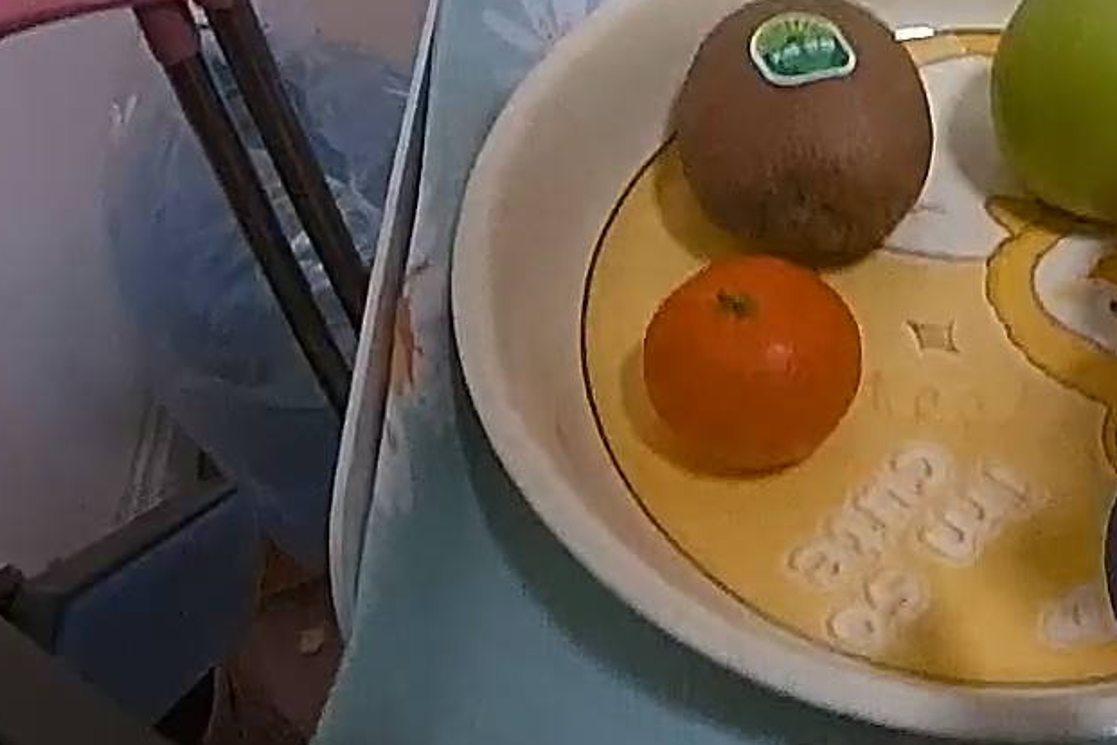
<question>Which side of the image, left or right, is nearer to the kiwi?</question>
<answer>right</answer>
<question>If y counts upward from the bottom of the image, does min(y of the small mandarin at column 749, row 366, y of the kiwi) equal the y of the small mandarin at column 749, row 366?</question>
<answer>yes</answer>
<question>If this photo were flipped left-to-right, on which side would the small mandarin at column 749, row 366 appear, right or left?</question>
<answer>left</answer>
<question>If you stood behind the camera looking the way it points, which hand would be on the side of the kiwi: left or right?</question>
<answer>right</answer>
